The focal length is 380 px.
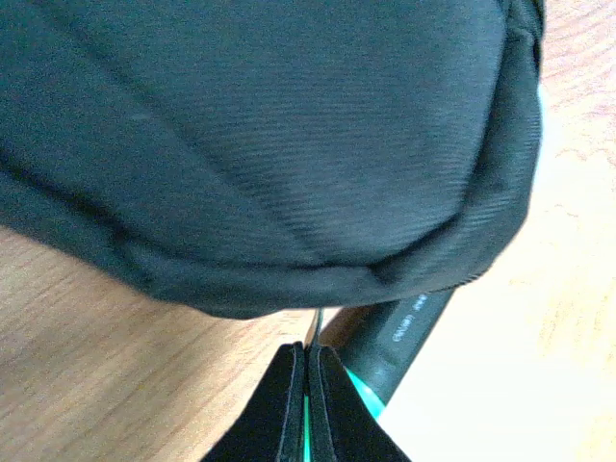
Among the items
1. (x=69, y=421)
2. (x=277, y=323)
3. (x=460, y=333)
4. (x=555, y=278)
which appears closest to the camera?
(x=69, y=421)

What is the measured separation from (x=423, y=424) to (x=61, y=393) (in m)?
0.129

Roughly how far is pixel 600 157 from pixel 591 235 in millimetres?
58

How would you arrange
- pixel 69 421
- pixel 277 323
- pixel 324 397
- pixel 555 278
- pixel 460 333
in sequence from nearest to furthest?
pixel 324 397 → pixel 69 421 → pixel 277 323 → pixel 460 333 → pixel 555 278

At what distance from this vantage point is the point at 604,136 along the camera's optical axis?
23.9 cm

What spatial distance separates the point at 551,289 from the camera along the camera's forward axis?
7.47 inches

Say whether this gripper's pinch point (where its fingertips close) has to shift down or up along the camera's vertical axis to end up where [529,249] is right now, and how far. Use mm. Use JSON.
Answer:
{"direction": "up", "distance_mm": 26}

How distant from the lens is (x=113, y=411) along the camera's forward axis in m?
0.117

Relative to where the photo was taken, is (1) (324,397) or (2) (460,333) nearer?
(1) (324,397)

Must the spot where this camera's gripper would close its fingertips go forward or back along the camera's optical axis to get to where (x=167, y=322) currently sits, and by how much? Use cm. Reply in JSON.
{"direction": "forward", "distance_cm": 3.3}

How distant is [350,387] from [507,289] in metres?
0.142

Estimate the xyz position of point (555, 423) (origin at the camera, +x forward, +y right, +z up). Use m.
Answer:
(0.169, 0.114, -0.086)

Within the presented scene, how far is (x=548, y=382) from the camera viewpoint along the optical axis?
173mm

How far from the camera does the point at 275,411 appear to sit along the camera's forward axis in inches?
2.47

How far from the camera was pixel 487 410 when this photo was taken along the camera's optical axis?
15.9cm

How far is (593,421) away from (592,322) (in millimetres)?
47

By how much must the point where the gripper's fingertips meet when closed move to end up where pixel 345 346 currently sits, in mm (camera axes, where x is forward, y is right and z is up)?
(42, 14, -7)

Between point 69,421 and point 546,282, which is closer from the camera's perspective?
point 69,421

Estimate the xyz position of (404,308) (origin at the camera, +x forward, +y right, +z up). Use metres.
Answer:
(0.144, 0.039, -0.029)

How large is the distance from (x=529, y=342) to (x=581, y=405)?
39 mm

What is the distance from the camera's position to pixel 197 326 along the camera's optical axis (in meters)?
0.131

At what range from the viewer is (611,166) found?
9.18 inches

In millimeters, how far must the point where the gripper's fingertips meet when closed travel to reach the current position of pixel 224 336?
48

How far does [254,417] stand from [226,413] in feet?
0.246

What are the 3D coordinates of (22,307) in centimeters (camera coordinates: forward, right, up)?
(11.6, -8.8, -2.3)

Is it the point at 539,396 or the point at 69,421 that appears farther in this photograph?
the point at 539,396

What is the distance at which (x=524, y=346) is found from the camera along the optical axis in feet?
0.572
